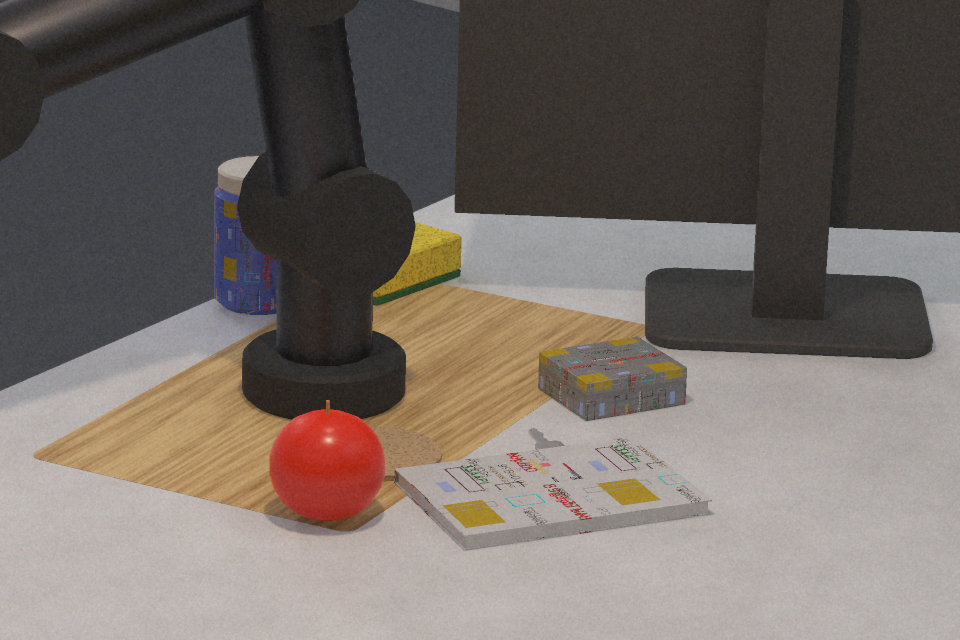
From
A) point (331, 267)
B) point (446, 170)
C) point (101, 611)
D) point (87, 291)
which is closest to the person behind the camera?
point (101, 611)

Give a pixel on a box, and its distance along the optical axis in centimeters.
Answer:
[612, 378], 245.1 centimeters

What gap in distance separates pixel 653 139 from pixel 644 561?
0.505 m

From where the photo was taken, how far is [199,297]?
5538mm

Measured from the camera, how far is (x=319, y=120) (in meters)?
2.376

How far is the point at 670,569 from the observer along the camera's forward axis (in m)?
2.207

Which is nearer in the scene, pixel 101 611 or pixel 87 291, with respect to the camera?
pixel 101 611

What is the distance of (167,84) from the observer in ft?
22.064

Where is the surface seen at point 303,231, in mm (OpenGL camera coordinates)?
(-123, 62, -2383)

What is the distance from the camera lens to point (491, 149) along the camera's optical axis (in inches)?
103.75

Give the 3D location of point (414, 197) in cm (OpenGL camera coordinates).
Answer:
(-11.7, 21.8, -607.4)

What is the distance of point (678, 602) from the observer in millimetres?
2159

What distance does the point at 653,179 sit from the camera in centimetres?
263.7

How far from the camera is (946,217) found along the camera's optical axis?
103.79 inches

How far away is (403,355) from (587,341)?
19.3 centimetres

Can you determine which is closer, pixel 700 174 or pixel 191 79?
pixel 700 174

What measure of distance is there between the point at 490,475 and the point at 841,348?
1.274 ft

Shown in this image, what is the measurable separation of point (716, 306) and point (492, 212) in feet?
0.623
